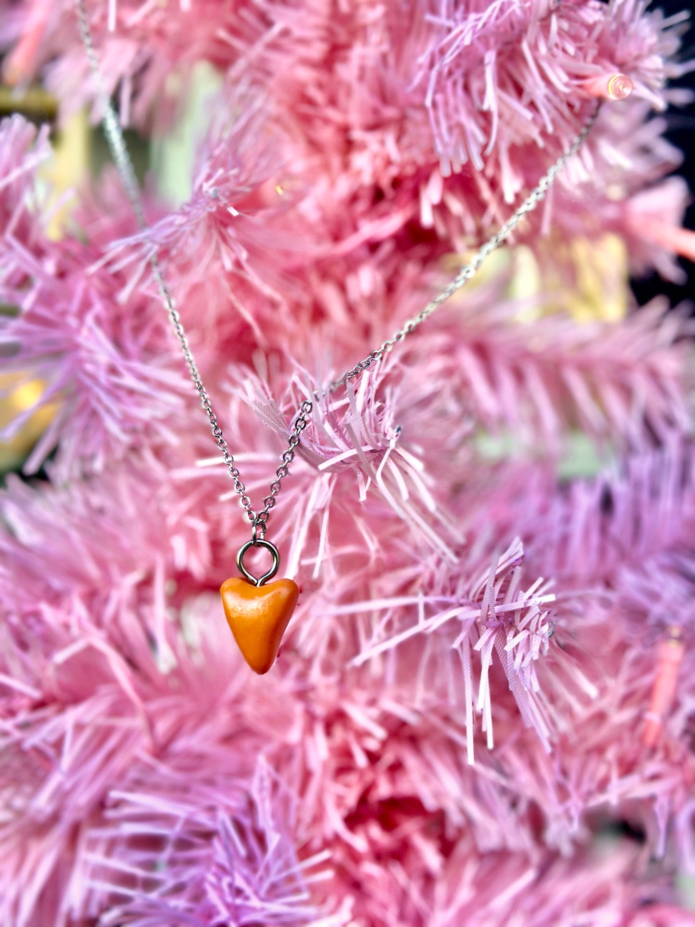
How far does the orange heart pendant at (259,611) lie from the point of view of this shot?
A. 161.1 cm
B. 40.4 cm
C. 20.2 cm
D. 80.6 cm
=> C
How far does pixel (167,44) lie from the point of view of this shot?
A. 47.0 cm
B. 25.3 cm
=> B
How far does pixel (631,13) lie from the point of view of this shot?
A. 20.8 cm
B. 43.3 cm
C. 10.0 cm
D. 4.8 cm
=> A
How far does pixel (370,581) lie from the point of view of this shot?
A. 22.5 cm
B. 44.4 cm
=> A
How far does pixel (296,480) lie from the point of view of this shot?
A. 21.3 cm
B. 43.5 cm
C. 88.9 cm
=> A
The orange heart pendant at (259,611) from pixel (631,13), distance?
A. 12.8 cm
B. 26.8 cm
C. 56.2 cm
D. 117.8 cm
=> A
